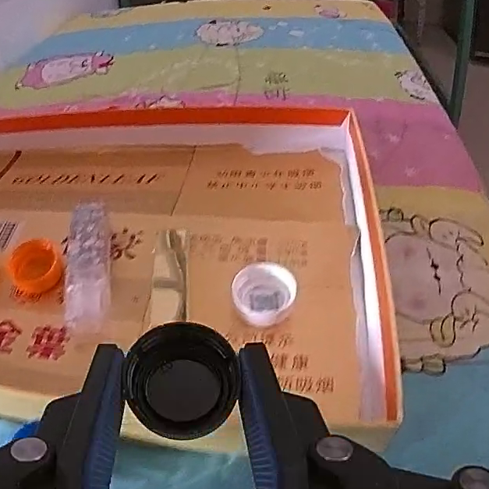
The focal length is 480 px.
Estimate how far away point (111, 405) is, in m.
0.100
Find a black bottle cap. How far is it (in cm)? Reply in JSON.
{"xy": [182, 373], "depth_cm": 12.0}
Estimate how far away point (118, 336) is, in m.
0.227
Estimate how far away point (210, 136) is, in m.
0.338
